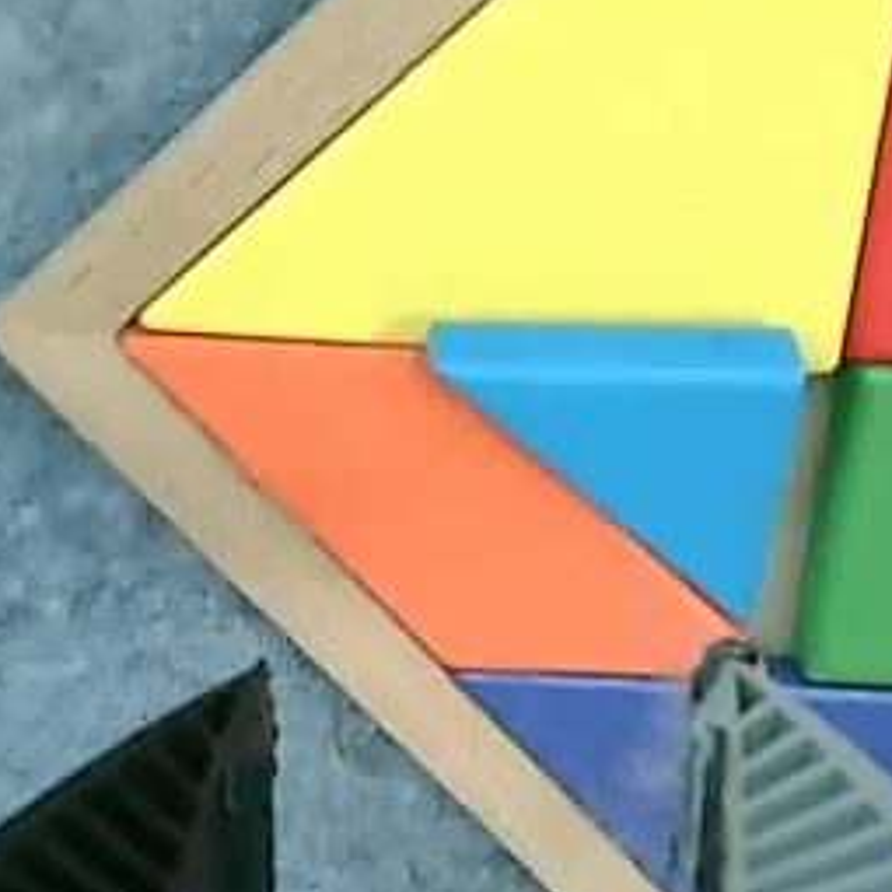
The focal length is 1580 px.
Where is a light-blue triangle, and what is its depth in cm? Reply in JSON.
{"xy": [669, 425], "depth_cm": 15.4}
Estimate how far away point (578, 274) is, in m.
0.154
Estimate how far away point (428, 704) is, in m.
0.172
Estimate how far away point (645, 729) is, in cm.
17.1
